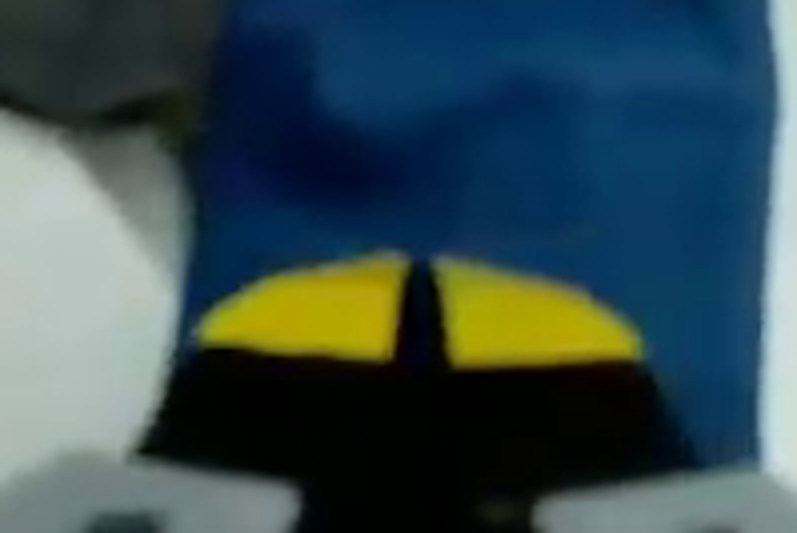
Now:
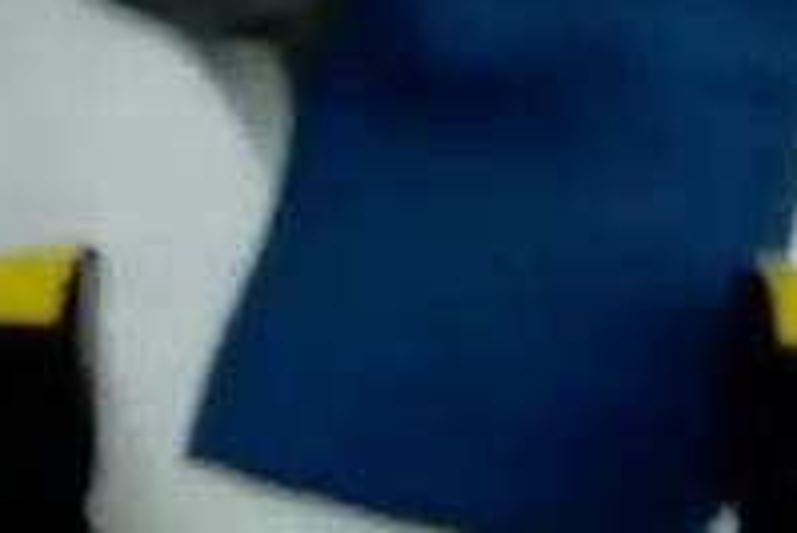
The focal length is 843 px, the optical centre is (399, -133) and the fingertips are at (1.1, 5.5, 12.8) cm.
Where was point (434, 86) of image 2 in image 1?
[335, 150]
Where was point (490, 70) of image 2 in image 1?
[394, 125]
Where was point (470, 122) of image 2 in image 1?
[380, 190]
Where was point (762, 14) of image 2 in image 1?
[685, 33]
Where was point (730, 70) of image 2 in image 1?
[660, 96]
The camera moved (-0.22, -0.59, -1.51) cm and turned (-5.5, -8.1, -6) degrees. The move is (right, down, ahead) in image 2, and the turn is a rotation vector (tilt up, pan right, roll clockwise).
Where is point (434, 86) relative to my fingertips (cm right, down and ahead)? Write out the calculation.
In image 1: (335, 150)
Lens distortion: too large to triangulate
Depth: about 14.4 cm
Right of the camera = (x - centre x) * depth / focal length = (434 - 399) * 14.4 / 843 = 0.6 cm
Down from the camera = (y - centre y) * depth / focal length = (86 - (-133)) * 14.4 / 843 = 3.7 cm
From the fingertips = (right, down, depth) - fingertips = (0.6, 3.7, 14.4) - (1.1, 5.5, 12.8) = (-0.5, -1.8, 1.6) cm
Between the fingers? no
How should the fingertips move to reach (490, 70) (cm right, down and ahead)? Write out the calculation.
In image 1: (394, 125)
Lens distortion: too large to triangulate
Depth: about 14.3 cm
Right of the camera = (x - centre x) * depth / focal length = (490 - 399) * 14.3 / 843 = 1.5 cm
Down from the camera = (y - centre y) * depth / focal length = (70 - (-133)) * 14.3 / 843 = 3.4 cm
From the fingertips = (right, down, depth) - fingertips = (1.5, 3.4, 14.3) - (1.1, 5.5, 12.8) = (0.4, -2.1, 1.5) cm
Between the fingers? no
